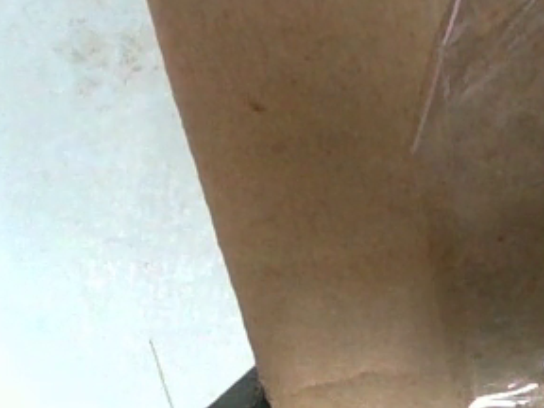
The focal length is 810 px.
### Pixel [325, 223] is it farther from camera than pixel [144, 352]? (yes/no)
No

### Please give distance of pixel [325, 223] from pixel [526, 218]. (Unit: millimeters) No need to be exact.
Roughly 22 mm

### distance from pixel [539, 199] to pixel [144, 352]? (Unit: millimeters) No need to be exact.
Roughly 210 mm

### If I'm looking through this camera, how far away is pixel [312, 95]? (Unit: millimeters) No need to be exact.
Roughly 81 mm

